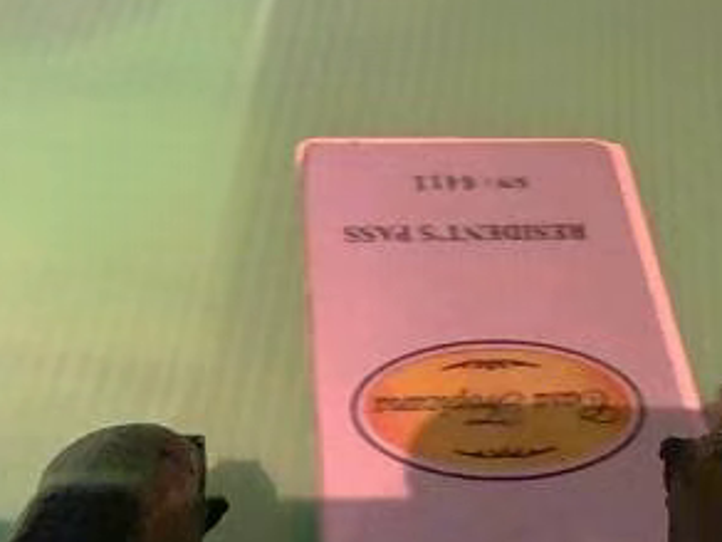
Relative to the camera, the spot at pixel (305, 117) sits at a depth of 15.3 centimetres.
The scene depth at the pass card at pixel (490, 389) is 12.2 centimetres.
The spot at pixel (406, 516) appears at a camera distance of 11.1 centimetres.
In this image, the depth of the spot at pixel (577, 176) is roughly 14.8 centimetres.
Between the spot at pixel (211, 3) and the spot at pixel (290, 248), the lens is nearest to the spot at pixel (290, 248).
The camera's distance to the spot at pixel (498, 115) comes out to 15.6 centimetres.
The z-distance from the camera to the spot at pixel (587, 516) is 11.2 centimetres.
